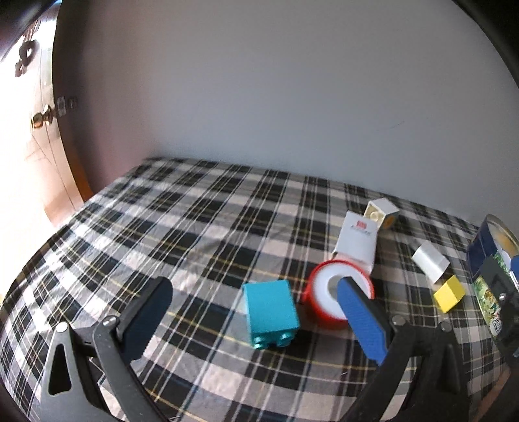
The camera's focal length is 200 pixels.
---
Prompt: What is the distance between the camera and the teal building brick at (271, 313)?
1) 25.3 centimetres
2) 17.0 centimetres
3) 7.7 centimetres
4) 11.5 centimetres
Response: 4

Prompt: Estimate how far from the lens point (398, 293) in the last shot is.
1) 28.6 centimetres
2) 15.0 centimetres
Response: 2

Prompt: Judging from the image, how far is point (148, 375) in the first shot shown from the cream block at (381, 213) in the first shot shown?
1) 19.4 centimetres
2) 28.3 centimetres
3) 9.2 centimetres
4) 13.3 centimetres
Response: 2

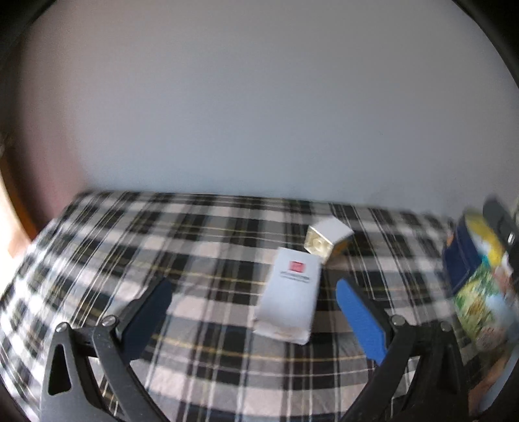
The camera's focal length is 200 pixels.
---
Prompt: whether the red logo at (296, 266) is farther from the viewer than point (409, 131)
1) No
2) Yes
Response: 1

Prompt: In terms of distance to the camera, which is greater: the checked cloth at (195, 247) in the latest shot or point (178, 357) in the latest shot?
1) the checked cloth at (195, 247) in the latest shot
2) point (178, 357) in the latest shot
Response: 1

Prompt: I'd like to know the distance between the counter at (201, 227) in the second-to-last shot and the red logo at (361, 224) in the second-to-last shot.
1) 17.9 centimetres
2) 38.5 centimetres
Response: 1

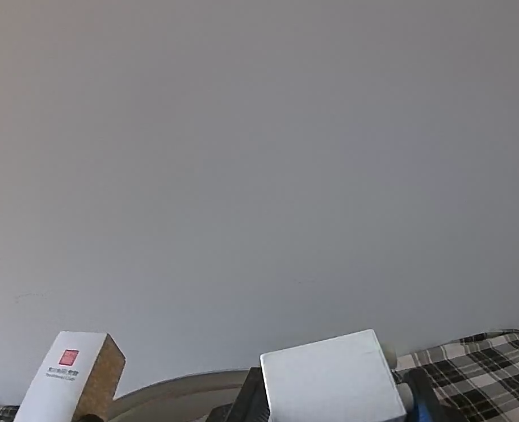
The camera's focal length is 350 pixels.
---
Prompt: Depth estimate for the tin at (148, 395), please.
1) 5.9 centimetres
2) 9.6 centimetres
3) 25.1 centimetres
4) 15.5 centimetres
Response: 3

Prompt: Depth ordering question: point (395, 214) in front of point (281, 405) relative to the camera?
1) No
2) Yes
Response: 1

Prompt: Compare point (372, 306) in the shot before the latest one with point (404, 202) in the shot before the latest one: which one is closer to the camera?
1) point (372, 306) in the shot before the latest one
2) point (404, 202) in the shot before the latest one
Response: 1

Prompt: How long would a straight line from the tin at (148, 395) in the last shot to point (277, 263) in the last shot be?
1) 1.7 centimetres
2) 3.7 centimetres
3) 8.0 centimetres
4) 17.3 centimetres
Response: 4

